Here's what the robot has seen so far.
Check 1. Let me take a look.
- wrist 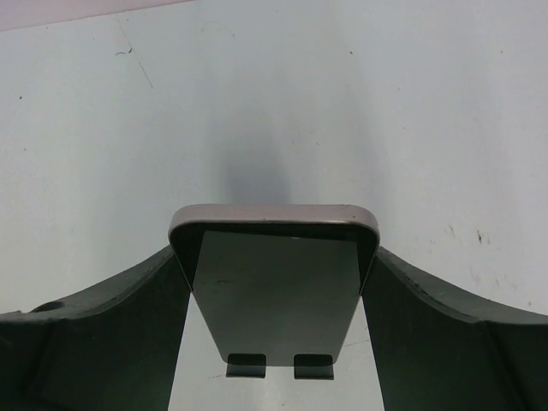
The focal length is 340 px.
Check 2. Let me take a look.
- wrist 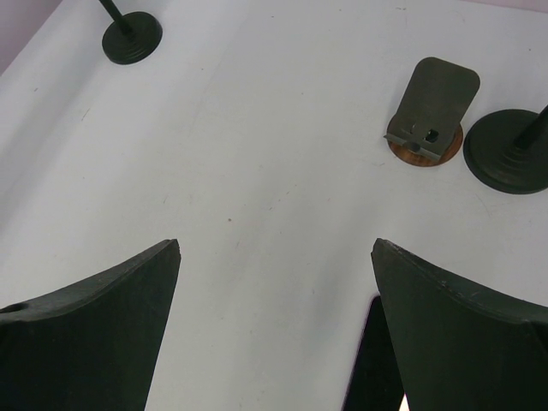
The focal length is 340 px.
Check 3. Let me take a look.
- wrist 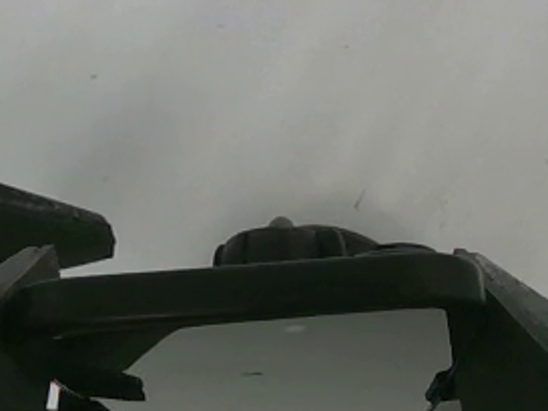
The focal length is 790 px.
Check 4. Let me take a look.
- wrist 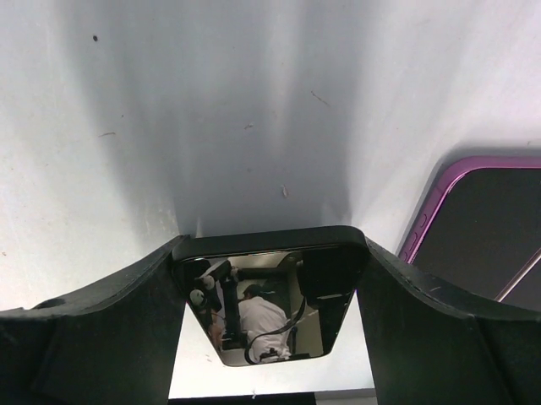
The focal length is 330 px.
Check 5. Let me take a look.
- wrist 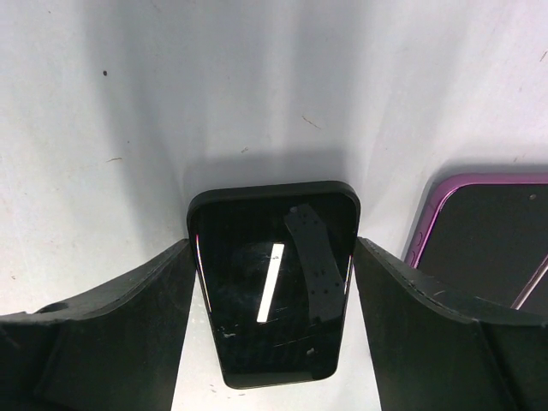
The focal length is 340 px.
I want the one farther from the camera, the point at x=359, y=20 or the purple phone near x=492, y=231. Seen from the camera, of the point at x=359, y=20 and the purple phone near x=492, y=231 the further one is the purple phone near x=492, y=231.
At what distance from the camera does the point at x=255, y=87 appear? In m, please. The point at x=255, y=87 is at a depth of 0.12 meters.
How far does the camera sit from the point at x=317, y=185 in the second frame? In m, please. Along the camera's viewing axis, the point at x=317, y=185 in the second frame is 0.45 meters out.
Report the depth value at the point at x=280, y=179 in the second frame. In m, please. The camera sees the point at x=280, y=179 in the second frame at a depth of 0.46 meters.
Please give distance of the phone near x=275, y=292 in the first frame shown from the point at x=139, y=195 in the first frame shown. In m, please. In the real scene, the phone near x=275, y=292 in the first frame shown and the point at x=139, y=195 in the first frame shown are separated by 0.18 meters, point to point.
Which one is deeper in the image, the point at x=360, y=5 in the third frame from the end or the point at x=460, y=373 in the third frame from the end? For the point at x=460, y=373 in the third frame from the end versus the point at x=360, y=5 in the third frame from the end, the deeper object is the point at x=360, y=5 in the third frame from the end.
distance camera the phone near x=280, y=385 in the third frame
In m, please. The distance between the camera and the phone near x=280, y=385 in the third frame comes out to 0.15 meters.
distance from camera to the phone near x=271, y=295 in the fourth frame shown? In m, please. The phone near x=271, y=295 in the fourth frame shown lies at roughly 0.15 meters from the camera.
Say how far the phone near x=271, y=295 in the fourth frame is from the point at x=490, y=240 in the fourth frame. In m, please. A straight line from the phone near x=271, y=295 in the fourth frame to the point at x=490, y=240 in the fourth frame would be 0.11 meters long.
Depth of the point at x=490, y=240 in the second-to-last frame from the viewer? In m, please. The point at x=490, y=240 in the second-to-last frame appears at a camera distance of 0.17 meters.
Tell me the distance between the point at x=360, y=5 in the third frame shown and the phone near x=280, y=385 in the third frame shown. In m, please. A string stretched from the point at x=360, y=5 in the third frame shown to the phone near x=280, y=385 in the third frame shown would measure 0.30 meters.
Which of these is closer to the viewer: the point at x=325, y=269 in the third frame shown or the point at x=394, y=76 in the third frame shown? Measured from the camera, the closer of the point at x=325, y=269 in the third frame shown and the point at x=394, y=76 in the third frame shown is the point at x=325, y=269 in the third frame shown.
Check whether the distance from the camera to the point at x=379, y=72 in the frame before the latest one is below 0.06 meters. nope
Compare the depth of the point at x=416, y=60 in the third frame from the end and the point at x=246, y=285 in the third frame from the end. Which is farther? Checking the point at x=416, y=60 in the third frame from the end against the point at x=246, y=285 in the third frame from the end, the farther from the camera turns out to be the point at x=416, y=60 in the third frame from the end.
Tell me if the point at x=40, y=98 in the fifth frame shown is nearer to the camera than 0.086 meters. nope
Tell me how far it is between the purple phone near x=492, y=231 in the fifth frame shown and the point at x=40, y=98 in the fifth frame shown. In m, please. In the real scene, the purple phone near x=492, y=231 in the fifth frame shown and the point at x=40, y=98 in the fifth frame shown are separated by 0.20 meters, point to point.
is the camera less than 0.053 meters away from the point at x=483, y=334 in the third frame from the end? nope
